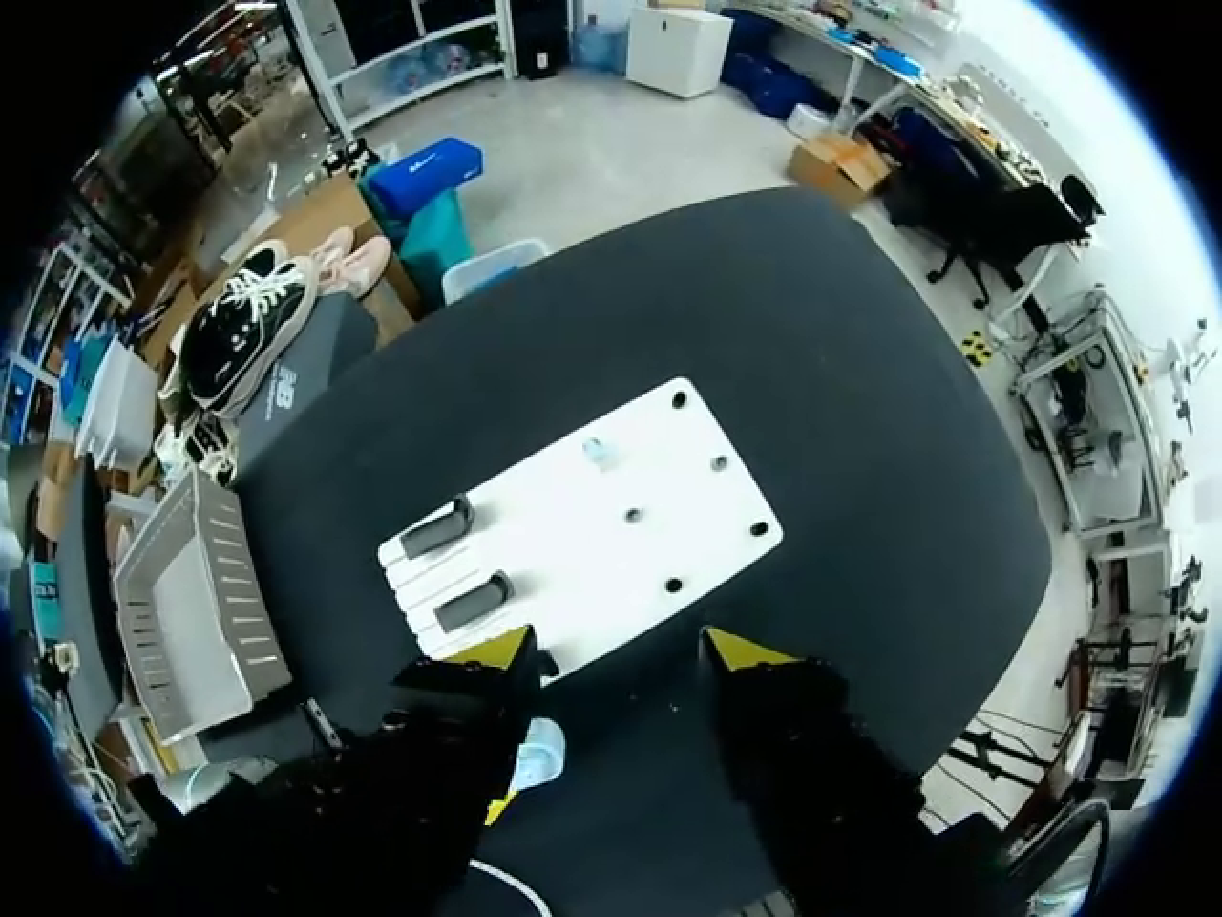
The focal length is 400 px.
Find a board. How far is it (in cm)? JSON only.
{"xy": [611, 528], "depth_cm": 30.1}
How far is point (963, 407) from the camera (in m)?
0.351
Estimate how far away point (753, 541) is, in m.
0.303
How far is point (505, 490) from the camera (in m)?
0.304
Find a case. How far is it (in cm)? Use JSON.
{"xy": [543, 749], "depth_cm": 14.4}
